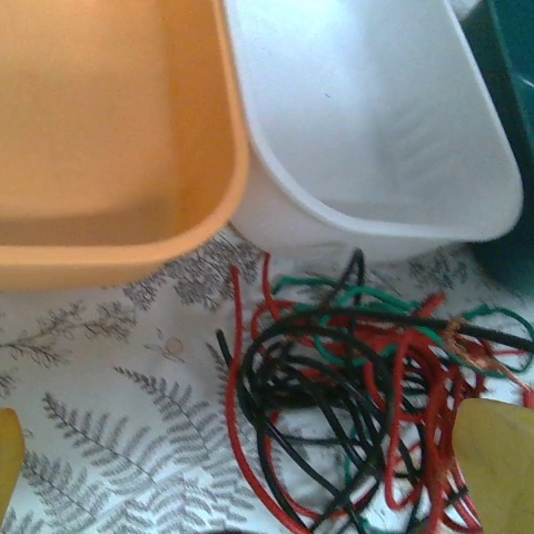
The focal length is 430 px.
Splitting the image down the middle, would the right piece hold less or more of the teal bin at <525, 41> than the left piece?
=> More.
Where should a robot be, left or right of the white bin at <384, 156>, to pull it away from the side edge of the picture it's nearest?
=> Left.
